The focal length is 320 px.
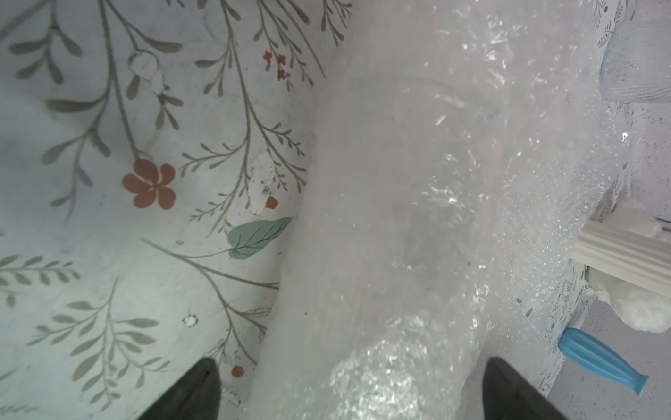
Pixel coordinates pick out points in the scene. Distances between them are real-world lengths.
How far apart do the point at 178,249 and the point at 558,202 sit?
0.38 meters

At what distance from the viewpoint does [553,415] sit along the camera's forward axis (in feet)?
0.22

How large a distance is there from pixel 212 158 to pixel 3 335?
3.29 inches

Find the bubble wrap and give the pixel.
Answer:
[415,159]

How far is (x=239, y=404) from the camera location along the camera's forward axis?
174mm

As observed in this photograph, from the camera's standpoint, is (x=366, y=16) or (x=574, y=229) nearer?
(x=366, y=16)

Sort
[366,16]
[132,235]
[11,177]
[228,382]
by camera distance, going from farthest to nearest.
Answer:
1. [228,382]
2. [366,16]
3. [132,235]
4. [11,177]

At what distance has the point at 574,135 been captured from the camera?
0.32 meters

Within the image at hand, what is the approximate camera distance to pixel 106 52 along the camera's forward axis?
10.1 cm

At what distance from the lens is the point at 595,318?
0.74 metres

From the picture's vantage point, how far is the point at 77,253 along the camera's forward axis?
4.51 inches

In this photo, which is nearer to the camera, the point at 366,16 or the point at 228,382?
the point at 366,16

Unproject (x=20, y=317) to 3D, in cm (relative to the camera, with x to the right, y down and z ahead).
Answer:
(-10.2, 3.3, 11.2)

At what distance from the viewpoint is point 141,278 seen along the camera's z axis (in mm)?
129

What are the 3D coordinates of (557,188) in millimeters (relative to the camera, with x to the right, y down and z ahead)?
(244, -23, 331)

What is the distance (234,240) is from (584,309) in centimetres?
79.3

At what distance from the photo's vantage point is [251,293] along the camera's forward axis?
158mm

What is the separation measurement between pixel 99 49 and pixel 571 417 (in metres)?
0.97
